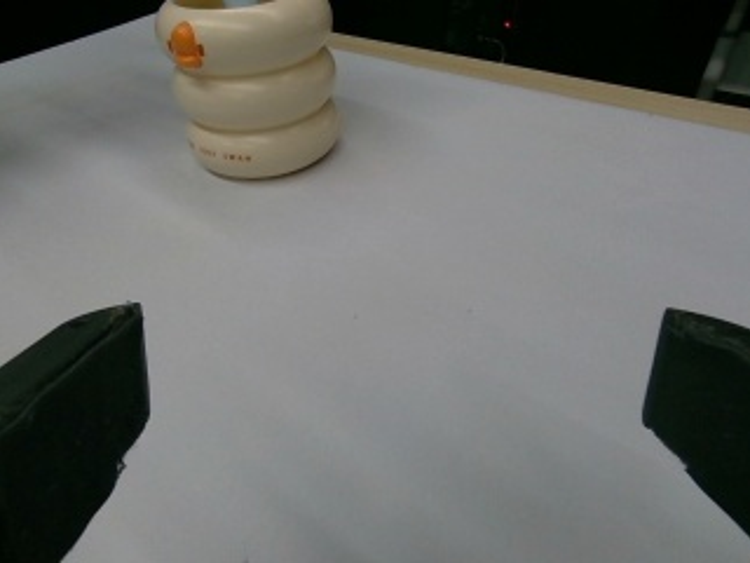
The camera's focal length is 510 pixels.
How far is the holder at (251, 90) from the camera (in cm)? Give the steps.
True span ≈ 9.5 cm
Opposite edges: (173, 92), (333, 82)
Apparent span = √((333 − 173)² + (92 − 82)²) = 160 px
Depth = focal length × true span / apparent span = 510 × 9.5 / 160 = 30.3 cm
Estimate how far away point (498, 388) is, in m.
0.195
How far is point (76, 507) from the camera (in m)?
0.067
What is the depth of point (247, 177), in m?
0.319
